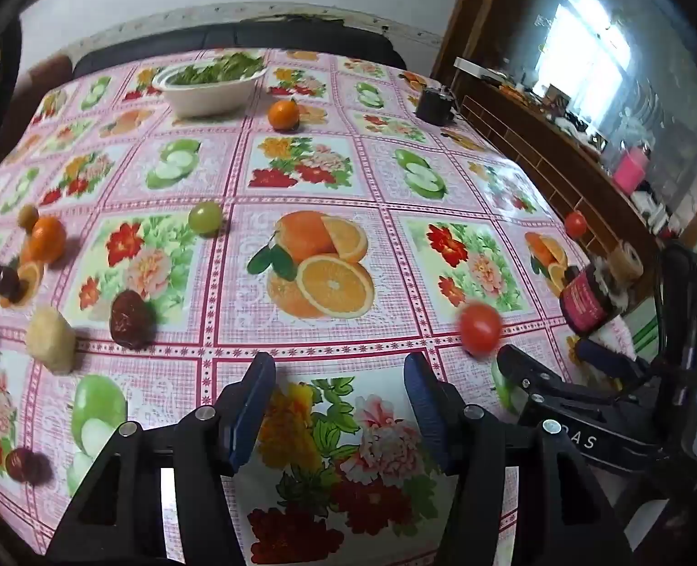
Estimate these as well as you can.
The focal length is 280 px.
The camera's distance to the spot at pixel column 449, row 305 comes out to 18.2 cm.
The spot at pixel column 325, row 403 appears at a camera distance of 13.5 cm.
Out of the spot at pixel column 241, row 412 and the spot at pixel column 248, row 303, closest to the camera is the spot at pixel column 241, row 412.
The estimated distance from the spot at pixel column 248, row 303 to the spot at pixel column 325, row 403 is 7.5 cm.
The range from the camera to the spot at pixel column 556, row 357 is 16.5 cm.
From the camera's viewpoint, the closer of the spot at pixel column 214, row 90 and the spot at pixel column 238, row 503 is the spot at pixel column 238, row 503.
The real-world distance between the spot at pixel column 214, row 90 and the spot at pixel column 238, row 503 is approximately 36.9 cm.
